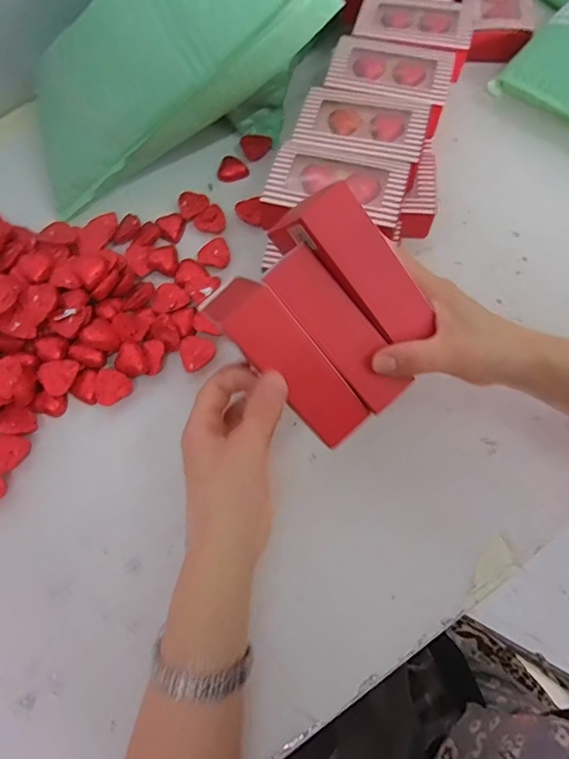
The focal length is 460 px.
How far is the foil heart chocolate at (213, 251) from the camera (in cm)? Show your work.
Opposite edges: (197, 253), (230, 254)
Actual span: about 3.3 cm
Apparent span = sqrt((230 - 197)^2 + (254 - 253)^2) = 33 px
Distance = focal length * actual span / apparent span = 460 * 3.3 / 33 = 46.0 cm
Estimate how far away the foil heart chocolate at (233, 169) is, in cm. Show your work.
Opposite edges: (216, 173), (249, 173)
Actual span: about 3.5 cm
Apparent span = 249 - 216 = 33 px
Distance = focal length * actual span / apparent span = 460 * 3.5 / 33 = 48.8 cm
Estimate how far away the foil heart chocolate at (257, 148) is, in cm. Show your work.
Opposite edges: (239, 144), (272, 144)
Actual span: about 3.6 cm
Apparent span = 272 - 239 = 33 px
Distance = focal length * actual span / apparent span = 460 * 3.6 / 33 = 50.2 cm
